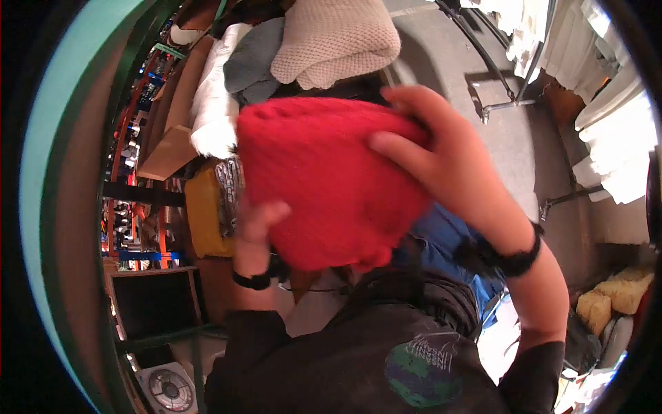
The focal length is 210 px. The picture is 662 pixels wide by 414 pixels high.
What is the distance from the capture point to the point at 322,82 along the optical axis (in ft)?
1.51

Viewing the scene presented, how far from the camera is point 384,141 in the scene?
16.2 cm

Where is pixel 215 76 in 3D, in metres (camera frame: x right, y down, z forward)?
(-0.424, -0.415, 0.530)

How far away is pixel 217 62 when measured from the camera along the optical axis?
0.54 m

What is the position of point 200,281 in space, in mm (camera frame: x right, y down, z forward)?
(-963, 555, 1125)

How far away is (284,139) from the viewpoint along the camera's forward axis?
156 millimetres

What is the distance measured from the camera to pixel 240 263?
297 mm

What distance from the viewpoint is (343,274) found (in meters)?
0.68

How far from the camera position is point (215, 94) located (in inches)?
21.19

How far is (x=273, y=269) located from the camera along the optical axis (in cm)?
33.0

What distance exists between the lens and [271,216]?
0.23 m
